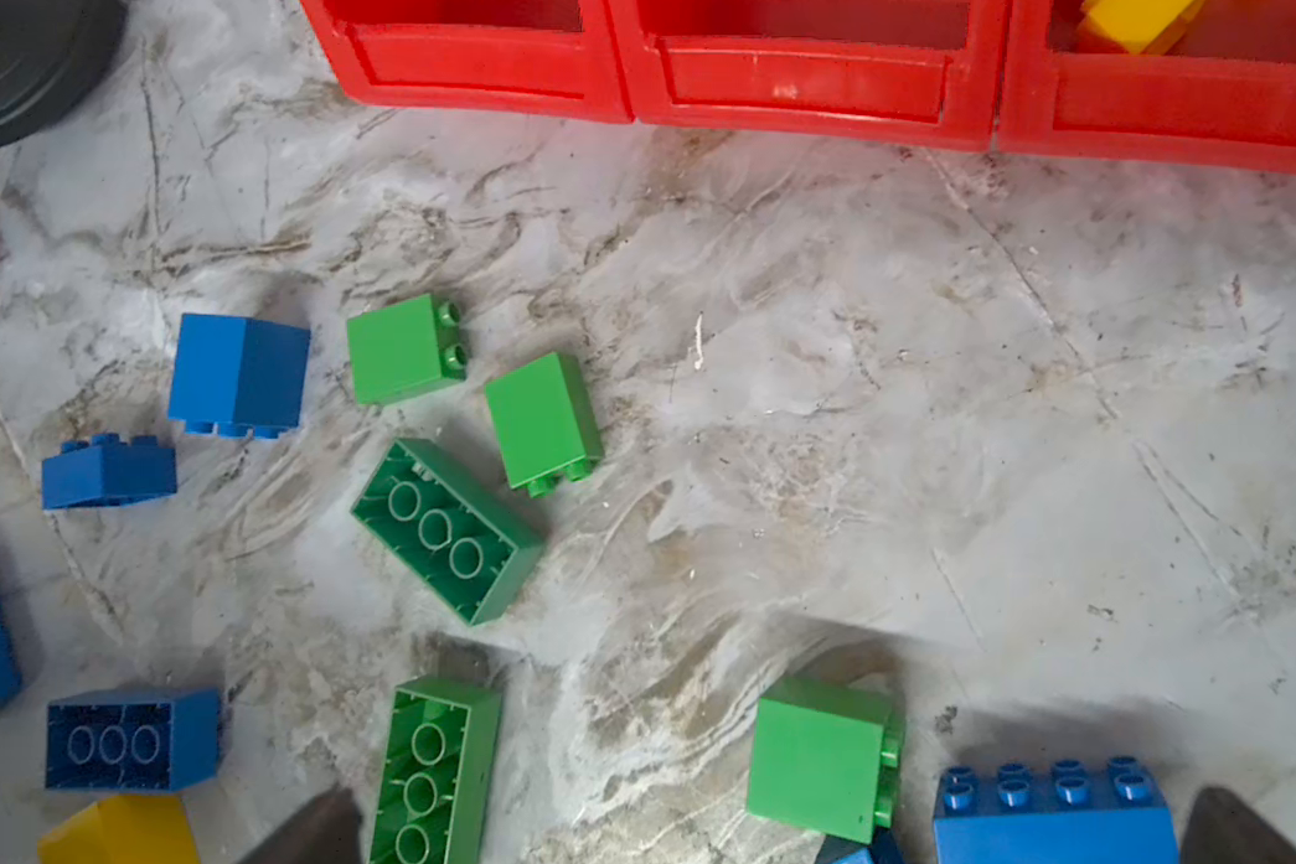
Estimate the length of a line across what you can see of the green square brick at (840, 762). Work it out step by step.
True size ≈ 4.3 cm
Edges: (754, 742), (897, 775)
Size in pixels = √((897 − 754)² + (775 − 742)²) = 147 px
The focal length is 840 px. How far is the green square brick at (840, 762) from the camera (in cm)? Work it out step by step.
Depth = focal length × true size ÷ size in pixels = 840 × 4.3 ÷ 147 = 24.6 cm
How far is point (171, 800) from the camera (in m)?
0.334
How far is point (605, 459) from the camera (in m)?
0.308
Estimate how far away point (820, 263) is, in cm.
29.5
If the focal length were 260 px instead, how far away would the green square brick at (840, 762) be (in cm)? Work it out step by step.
Depth = focal length × true size ÷ size in pixels = 260 × 4.3 ÷ 147 = 7.6 cm
